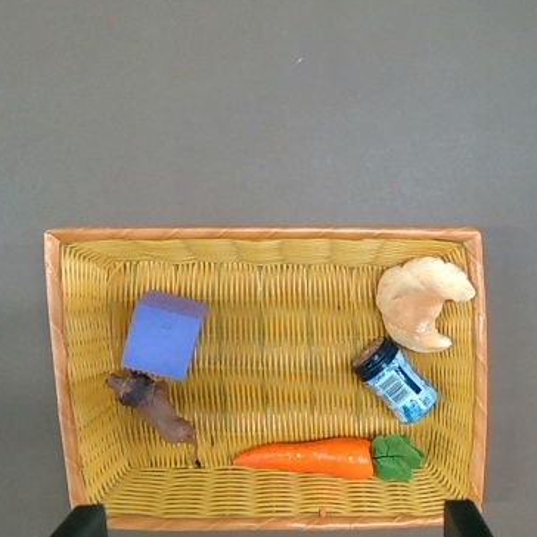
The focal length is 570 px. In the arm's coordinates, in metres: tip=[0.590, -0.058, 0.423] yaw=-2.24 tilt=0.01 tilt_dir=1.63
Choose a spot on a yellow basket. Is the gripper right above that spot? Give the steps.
Yellow basket: pixel (270, 248)
Spot straight below the gripper: (303, 311)
Offset right in the image ≈ -0.029 m
Offset up in the image ≈ 0.065 m
Image right, in the arm's axes = (cos(yaw), sin(yaw)) = (cos(-2.24), sin(-2.24)) = (-0.620, -0.784)
Image up, in the arm's axes = (-sin(yaw), cos(yaw)) = (0.784, -0.620)
Move = offset right × image right + offset up × image up = -0.029 × (-0.620, -0.784) + 0.065 × (0.784, -0.620) = (0.069, -0.018) m
Target = tip + move = (0.590, -0.058) + (0.069, -0.018) = (0.659, -0.076) m
Distance to move = √(0.069² + (-0.018)²) = 0.071 m
Lined up (within 0.02 m)? 0.071 ≥ 0.02, so no
